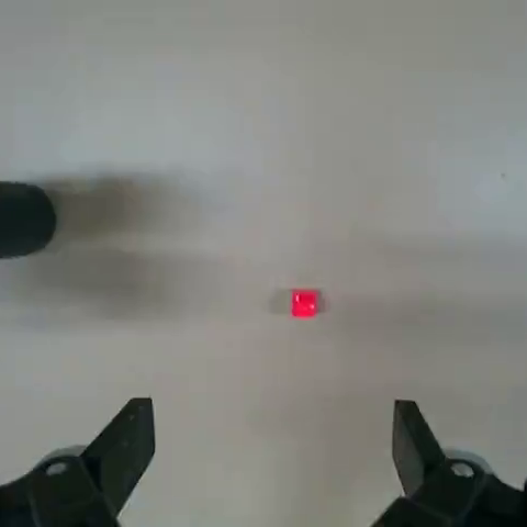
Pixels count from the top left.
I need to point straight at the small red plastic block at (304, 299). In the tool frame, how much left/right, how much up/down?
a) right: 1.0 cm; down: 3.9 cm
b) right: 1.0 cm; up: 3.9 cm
a) right: 1.0 cm; down: 3.9 cm

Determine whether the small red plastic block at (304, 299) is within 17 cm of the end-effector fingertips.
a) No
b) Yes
a) No

